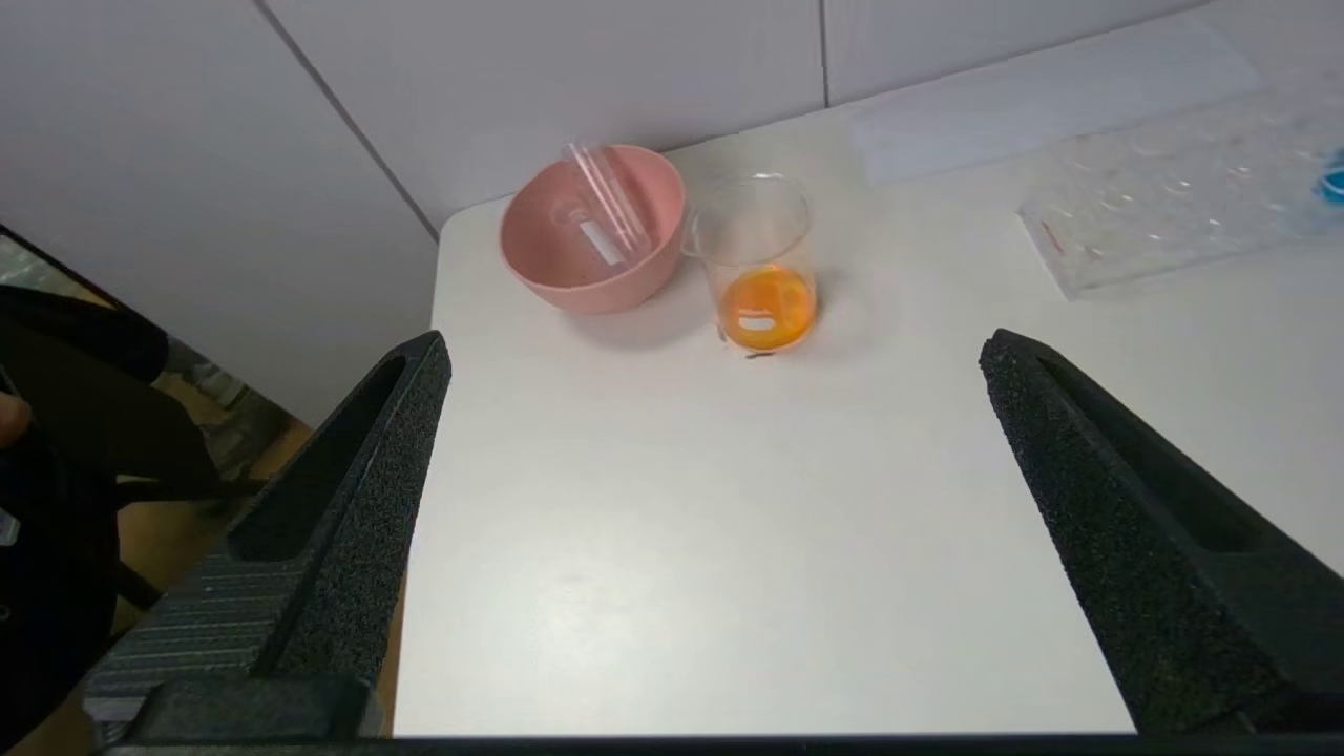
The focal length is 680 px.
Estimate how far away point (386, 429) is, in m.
0.09
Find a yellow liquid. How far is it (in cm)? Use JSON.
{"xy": [768, 308], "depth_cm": 46.2}
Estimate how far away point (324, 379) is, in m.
0.94
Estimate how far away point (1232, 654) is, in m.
0.07
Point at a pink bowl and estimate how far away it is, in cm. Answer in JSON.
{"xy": [552, 260], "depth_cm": 57.4}
